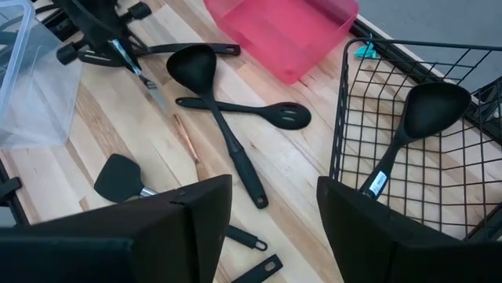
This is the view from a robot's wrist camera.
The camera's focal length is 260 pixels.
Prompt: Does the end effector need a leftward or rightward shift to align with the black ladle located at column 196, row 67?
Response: Left.

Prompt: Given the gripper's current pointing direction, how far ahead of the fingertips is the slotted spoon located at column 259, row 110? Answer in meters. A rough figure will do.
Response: Roughly 0.37 meters.

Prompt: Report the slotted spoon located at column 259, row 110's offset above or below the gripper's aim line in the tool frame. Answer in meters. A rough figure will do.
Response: 0.05 meters down.

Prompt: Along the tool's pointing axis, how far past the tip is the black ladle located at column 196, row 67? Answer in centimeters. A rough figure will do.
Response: Roughly 41 centimeters.

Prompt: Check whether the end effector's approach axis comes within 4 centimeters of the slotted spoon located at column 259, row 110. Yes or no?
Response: No.

